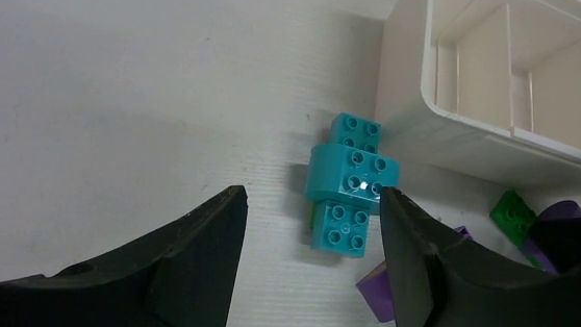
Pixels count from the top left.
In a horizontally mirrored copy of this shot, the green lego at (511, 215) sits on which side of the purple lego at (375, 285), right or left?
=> left
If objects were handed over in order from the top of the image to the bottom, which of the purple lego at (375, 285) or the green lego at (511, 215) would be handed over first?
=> the green lego
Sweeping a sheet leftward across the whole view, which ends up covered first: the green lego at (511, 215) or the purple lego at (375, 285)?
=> the green lego
